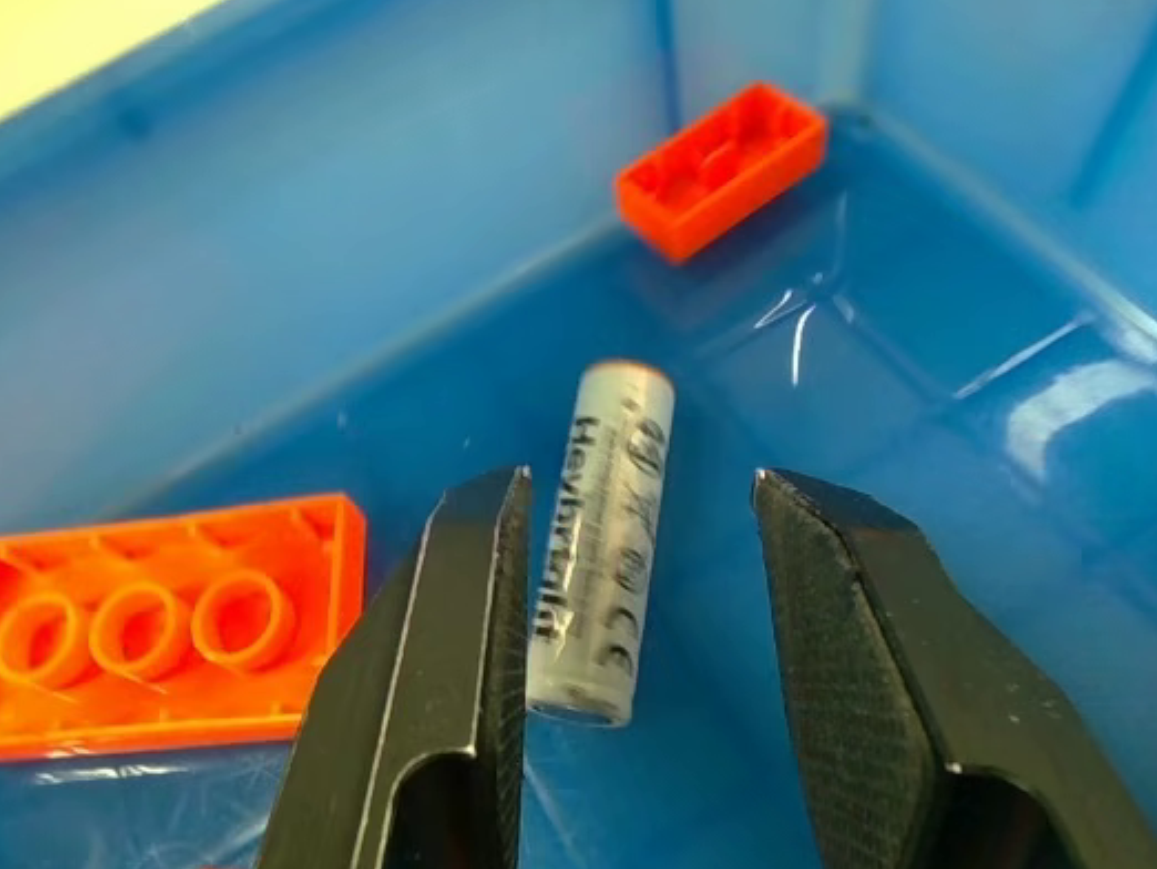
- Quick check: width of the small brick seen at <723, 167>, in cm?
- Maybe 1.9 cm.
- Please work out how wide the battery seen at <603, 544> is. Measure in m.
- Just about 0.015 m.
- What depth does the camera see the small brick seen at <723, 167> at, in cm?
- Roughly 15.2 cm from the viewpoint.
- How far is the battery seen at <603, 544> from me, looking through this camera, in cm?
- 12.4 cm or so.
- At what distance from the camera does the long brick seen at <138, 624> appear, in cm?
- The camera is 12.8 cm from the long brick seen at <138, 624>.
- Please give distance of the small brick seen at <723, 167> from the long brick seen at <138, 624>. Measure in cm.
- They're about 12.1 cm apart.
